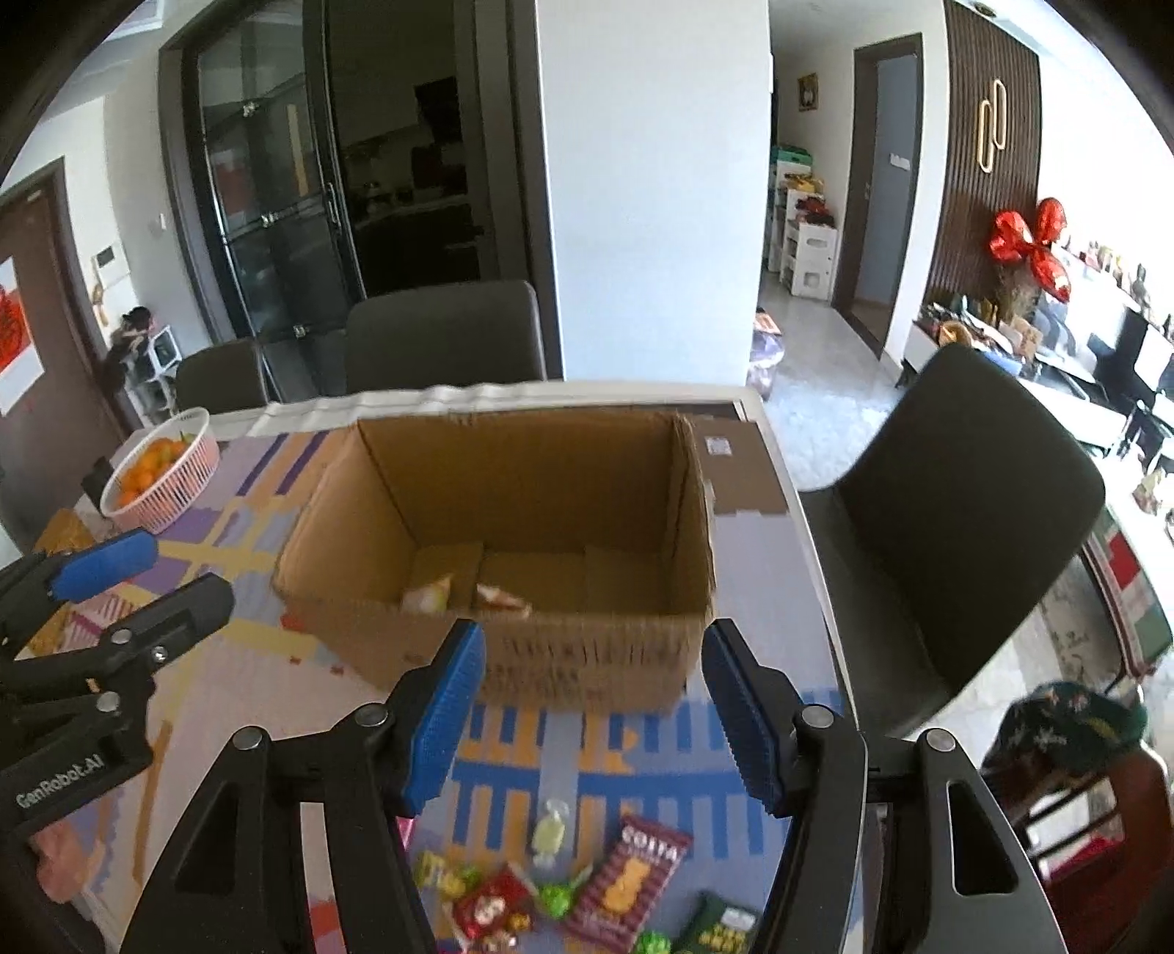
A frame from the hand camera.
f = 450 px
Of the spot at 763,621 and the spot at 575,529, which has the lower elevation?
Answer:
spot at 763,621
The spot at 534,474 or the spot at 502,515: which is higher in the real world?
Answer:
spot at 534,474
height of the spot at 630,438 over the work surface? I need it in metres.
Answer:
0.14
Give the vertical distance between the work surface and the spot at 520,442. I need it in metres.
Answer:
0.13
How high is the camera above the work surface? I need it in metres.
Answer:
0.31
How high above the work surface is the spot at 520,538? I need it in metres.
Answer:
0.03
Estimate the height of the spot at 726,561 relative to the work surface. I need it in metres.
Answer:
0.00
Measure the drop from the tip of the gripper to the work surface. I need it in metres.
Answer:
0.19
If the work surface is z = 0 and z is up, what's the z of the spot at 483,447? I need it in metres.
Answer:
0.13
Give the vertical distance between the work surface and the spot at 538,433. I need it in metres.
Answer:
0.14
